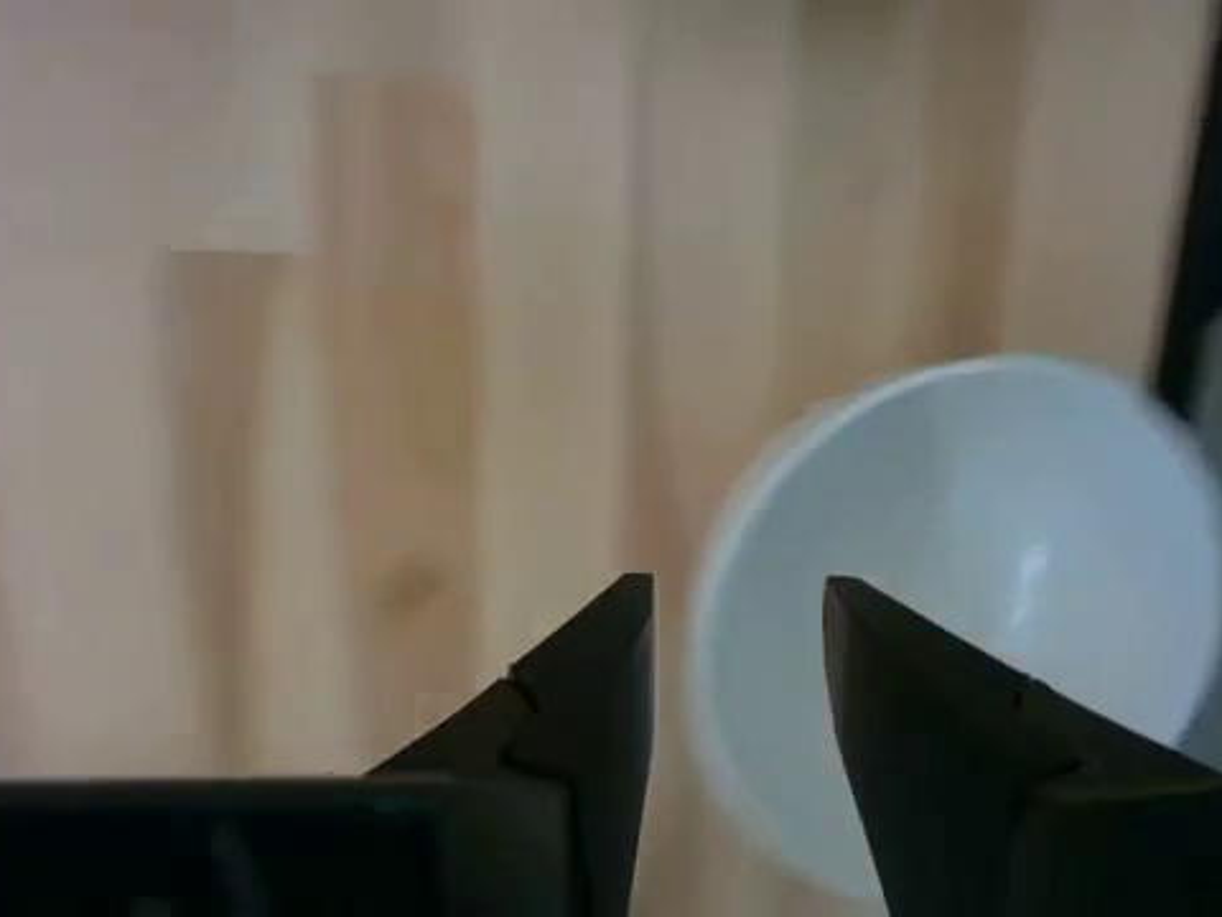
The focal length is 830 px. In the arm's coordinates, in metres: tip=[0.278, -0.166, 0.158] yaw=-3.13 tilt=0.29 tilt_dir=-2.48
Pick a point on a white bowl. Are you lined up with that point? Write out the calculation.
White bowl: pixel (1001, 487)
Spot straight below the gripper: (586, 446)
Error right in the picture ≈ 0.124 m
Error up in the picture ≈ -0.012 m
Picture right, in the arm's axes = (cos(yaw), sin(yaw)) = (cos(-3.13), sin(-3.13)) = (-1.000, -0.012)
Picture up, in the arm's axes = (-sin(yaw), cos(yaw)) = (0.012, -1.000)
Move = error right × picture right + error up × picture up = 0.124 × (-1.000, -0.012) + (-0.012) × (0.012, -1.000) = (-0.124, 0.011) m
New position = tip + move = (0.278, -0.166) + (-0.124, 0.011) = (0.154, -0.155) m
Distance to move = √((-0.124)² + 0.011²) = 0.124 m
Lined up (within 0.02 m)? 0.124 ≥ 0.02, so no
